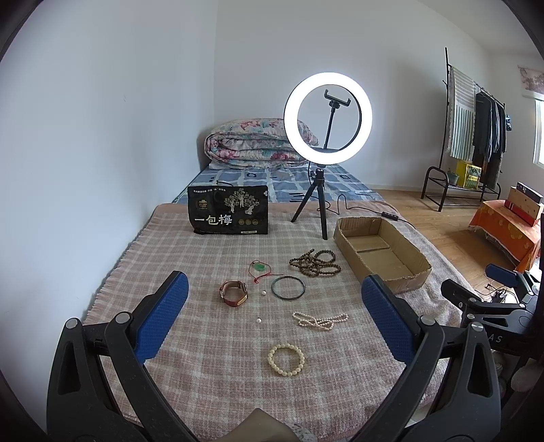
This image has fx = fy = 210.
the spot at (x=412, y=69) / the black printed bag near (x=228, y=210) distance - 235.3 centimeters
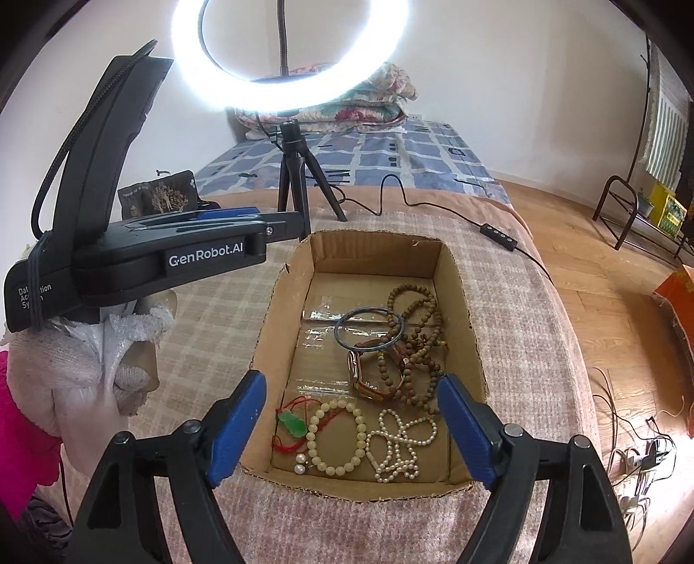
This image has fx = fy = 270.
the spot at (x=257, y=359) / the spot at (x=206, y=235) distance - 13.4 centimeters
